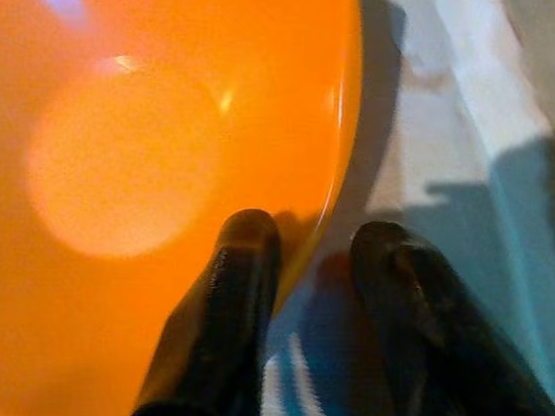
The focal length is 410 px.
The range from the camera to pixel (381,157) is 119 mm.
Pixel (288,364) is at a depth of 103 mm.
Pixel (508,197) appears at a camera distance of 104 mm.
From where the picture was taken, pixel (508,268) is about 100 mm away.
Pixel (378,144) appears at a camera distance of 121 mm.
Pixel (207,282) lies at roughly 70 mm from the camera.
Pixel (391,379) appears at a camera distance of 76 mm.
